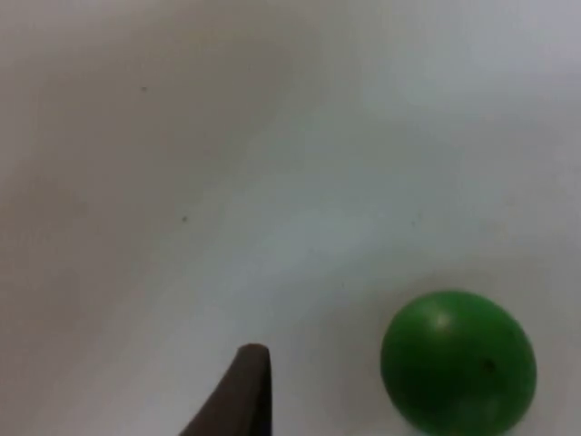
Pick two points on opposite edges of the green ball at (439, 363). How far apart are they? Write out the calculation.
Physical size ≈ 4.8 cm
Opposite edges: (380, 363), (535, 363)
Size in the image = 535 − 380 = 155 px
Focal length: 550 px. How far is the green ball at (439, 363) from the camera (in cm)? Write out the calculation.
Depth = focal length × physical size ÷ size in the image = 550 × 4.8 ÷ 155 = 17.0 cm
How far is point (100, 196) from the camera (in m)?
0.208
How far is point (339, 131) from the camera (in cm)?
21.9
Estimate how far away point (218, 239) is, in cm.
20.6
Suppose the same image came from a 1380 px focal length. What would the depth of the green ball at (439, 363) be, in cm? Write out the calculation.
Depth = focal length × physical size ÷ size in the image = 1380 × 4.8 ÷ 155 = 42.7 cm
